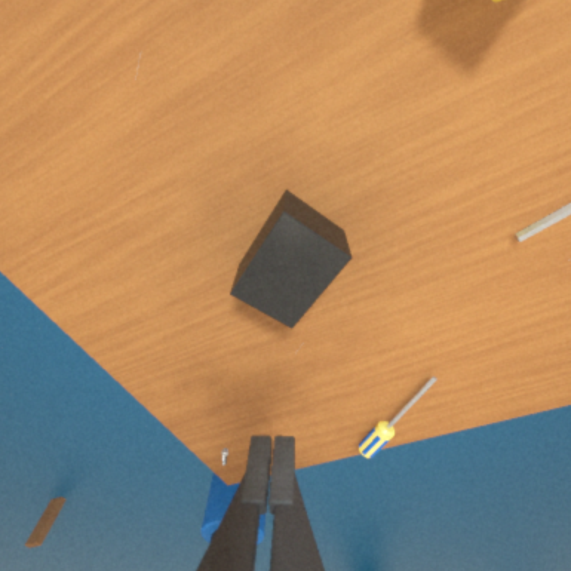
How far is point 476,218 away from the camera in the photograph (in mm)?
231

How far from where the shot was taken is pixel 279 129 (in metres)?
0.211

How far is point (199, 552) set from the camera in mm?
1839

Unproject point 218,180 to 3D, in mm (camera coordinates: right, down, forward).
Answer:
(-41, -63, 226)

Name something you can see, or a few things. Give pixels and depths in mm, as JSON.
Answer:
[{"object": "screwdriver", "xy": [384, 427], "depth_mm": 317}, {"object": "box", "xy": [291, 261], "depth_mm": 200}]

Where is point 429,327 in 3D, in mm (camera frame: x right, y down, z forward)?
(118, 36, 273)

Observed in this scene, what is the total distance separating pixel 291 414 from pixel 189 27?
0.299m

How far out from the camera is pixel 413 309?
0.871 feet

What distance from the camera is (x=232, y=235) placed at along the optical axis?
0.795 feet

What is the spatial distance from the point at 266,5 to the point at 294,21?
0.049 ft

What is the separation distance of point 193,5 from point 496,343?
301mm

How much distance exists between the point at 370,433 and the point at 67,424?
1.397 meters

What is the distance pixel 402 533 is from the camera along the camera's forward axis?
164.1 centimetres

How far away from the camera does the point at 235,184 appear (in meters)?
0.227

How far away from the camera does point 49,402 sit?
1.215 m
